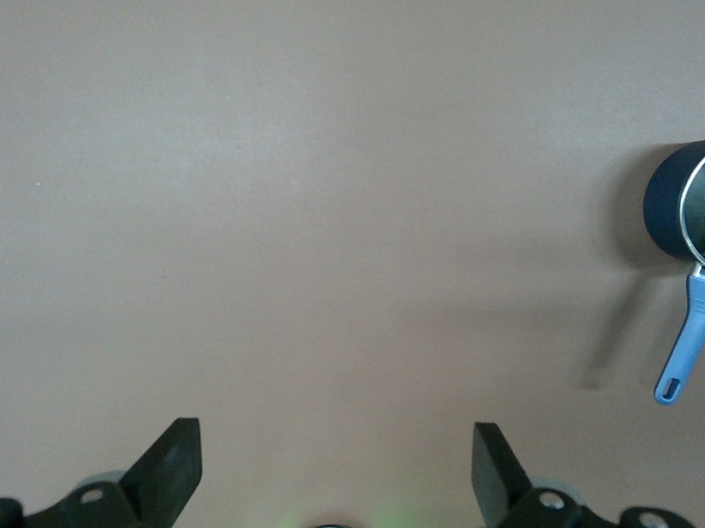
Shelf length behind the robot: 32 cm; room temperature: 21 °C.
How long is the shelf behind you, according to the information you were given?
The shelf behind me is 32 cm long.
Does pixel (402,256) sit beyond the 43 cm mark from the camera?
Yes
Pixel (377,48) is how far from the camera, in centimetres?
59.0 cm
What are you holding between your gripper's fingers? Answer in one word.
Nothing
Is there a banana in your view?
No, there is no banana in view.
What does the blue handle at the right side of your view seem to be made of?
Probably plastic
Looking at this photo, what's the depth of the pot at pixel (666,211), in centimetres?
54.9 cm
